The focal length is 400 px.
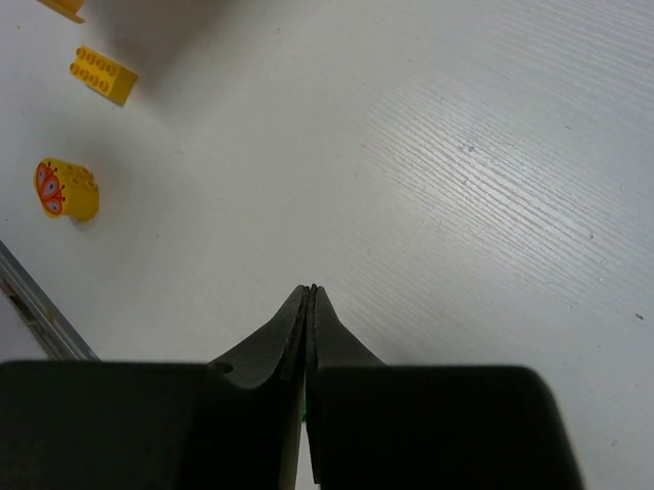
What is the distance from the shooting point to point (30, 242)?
42.9 cm

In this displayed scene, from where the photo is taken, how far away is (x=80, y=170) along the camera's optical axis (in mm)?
389

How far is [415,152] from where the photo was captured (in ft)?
0.918

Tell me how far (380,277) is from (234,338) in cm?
13.1

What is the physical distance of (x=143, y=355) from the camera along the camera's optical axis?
0.359 metres

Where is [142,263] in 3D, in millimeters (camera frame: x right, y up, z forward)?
(-170, -12, 367)

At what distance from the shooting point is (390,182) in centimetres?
28.5

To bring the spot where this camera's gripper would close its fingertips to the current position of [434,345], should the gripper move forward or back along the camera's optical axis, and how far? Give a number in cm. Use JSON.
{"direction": "forward", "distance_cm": 11.7}

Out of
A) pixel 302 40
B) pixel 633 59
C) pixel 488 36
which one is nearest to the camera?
pixel 633 59

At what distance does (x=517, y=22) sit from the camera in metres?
0.260

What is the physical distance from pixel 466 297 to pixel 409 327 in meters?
0.043

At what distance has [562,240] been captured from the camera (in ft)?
0.796

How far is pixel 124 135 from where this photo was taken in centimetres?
38.6

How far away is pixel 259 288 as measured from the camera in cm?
31.9

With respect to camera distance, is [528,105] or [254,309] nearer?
[528,105]

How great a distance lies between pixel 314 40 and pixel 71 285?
1.090ft

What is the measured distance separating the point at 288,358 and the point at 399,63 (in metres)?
0.265

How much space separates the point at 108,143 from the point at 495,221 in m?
0.363

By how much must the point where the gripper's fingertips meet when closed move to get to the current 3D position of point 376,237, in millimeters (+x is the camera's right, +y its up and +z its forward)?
(41, 26, 137)

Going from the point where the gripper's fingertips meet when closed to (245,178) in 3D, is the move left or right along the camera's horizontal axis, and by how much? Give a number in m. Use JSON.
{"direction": "left", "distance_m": 0.061}

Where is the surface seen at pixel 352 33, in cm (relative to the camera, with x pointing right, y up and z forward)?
(1.9, 16.7, 30.3)

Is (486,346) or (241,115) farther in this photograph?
(241,115)

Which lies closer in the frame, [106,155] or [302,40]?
[302,40]

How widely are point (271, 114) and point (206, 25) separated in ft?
0.381

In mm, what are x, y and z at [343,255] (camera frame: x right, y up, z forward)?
(12, -3, 294)

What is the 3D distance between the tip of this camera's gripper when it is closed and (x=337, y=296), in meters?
0.146

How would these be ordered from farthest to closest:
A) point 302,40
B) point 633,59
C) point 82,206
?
point 82,206 → point 302,40 → point 633,59
